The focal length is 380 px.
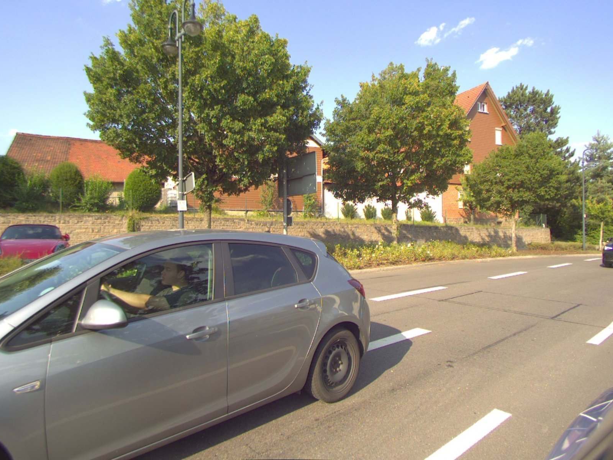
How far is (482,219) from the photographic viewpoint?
35.9 meters

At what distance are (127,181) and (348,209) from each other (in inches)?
616

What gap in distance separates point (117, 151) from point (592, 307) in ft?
43.4

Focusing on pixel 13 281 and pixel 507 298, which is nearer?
pixel 13 281

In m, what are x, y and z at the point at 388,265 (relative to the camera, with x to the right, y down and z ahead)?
(2.97, 1.26, 14.11)

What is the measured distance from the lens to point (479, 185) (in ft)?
78.7

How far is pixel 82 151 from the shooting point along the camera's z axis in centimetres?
3741

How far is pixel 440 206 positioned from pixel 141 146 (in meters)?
27.8

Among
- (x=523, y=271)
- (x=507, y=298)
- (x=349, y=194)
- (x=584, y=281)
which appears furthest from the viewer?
(x=349, y=194)

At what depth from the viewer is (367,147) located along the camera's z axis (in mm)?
16059

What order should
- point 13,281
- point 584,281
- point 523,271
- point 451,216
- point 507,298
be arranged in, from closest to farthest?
point 13,281
point 507,298
point 584,281
point 523,271
point 451,216

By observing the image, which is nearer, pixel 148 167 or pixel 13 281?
pixel 13 281

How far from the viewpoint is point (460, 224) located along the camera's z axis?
3105 centimetres

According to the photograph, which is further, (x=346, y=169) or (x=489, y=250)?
(x=489, y=250)

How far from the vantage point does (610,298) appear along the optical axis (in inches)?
346

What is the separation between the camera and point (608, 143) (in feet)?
138

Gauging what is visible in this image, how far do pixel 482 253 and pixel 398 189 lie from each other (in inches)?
228

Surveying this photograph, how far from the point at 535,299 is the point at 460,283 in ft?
7.79

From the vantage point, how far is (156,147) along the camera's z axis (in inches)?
446

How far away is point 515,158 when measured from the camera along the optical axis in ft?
73.3

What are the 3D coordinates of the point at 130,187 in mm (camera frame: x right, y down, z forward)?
(-9778, -2296, 20637)

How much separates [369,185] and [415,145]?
258cm

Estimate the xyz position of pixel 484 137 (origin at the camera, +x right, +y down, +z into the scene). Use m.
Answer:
(16.41, -8.24, 36.01)
